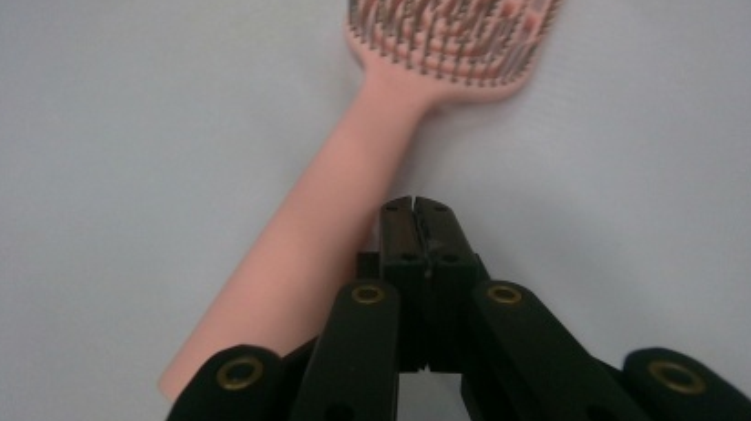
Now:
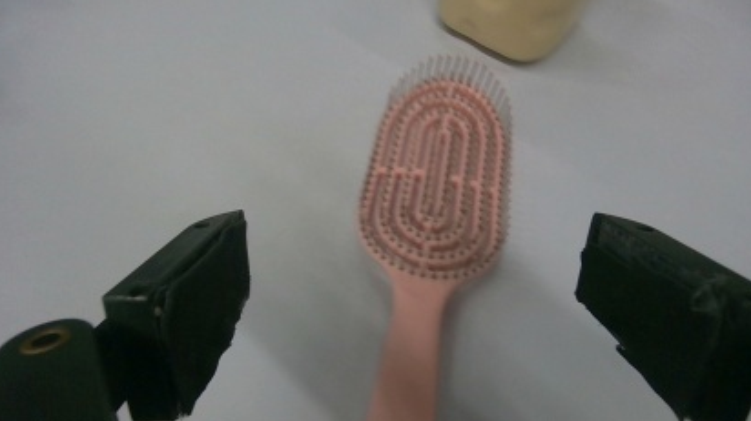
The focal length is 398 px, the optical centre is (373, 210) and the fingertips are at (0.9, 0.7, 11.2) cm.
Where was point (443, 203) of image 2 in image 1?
[464, 8]
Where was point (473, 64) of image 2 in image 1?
out of view
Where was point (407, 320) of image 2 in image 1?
[373, 104]
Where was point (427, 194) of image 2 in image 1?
out of view
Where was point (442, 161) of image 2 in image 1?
out of view
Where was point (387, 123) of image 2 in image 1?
out of view
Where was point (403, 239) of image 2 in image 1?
[397, 30]
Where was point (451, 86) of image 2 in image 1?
out of view
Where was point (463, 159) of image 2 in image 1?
out of view
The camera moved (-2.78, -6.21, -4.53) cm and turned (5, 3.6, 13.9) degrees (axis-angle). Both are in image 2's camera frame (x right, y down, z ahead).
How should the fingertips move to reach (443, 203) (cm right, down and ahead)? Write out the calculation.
In image 1: (464, 8)
Lens distortion: small
Corrected for the turn = (464, 8) rotated by (-5, -3.6, -13.9) degrees = (391, 39)
Parallax in y = 39 - 203 = -164 px
Pixels from centre = 39 - 210 = -171 px
Depth = (focal length * move down - pixels from centre * move ahead) / parallax = (398 * (-6.21) - (-171) * (-4.53)) / (-164) = (-2471.58 - 774.63) / (-164) = -3246.21 / (-164) = 19.8 cm
Right of the camera = (x - centre x) * depth / focal length = (443 - 373) * 19.8 / 398 = 3.5 cm
Down from the camera = (y - centre y) * depth / focal length = (203 - 210) * 19.8 / 398 = -0.3 cm
Offset = (right, down, depth) - fingertips = (3.5, -0.3, 19.8) - (0.9, 0.7, 11.2) = (2.6, -1.0, 8.6) cm
Would closing now pinch that exact spot? no
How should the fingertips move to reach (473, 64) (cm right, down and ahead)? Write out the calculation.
In image 1: out of view, so can't triangulate
Estimated depth ≈ 25.6 cm
Right of the camera = (x - centre x) * depth / focal length = (473 - 373) * 25.6 / 398 = 6.4 cm
Down from the camera = (y - centre y) * depth / focal length = (64 - 210) * 25.6 / 398 = -9.4 cm
Offset = (right, down, depth) - fingertips = (6.4, -9.4, 25.6) - (0.9, 0.7, 11.2) = (5.5, -10.1, 14.4) cm
Would closing now pinch that exact spot? no
